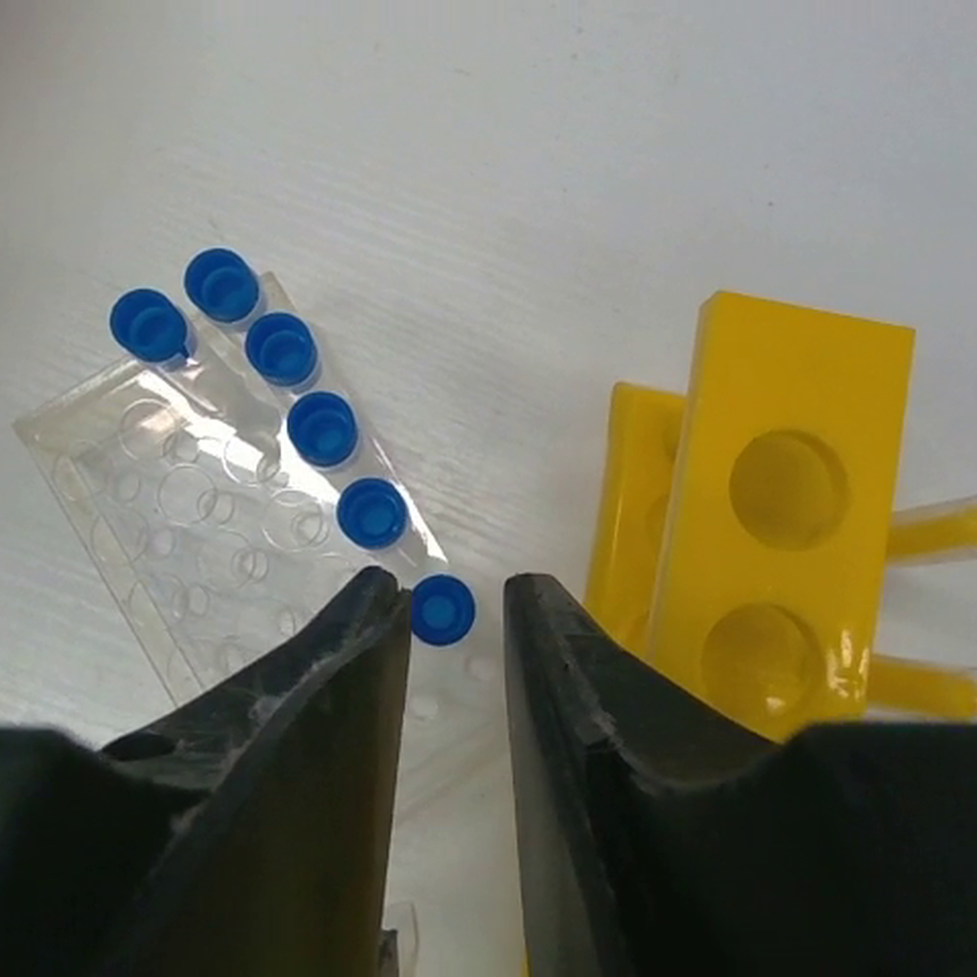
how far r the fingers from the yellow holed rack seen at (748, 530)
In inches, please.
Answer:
Around 2.2 inches, I'd say.
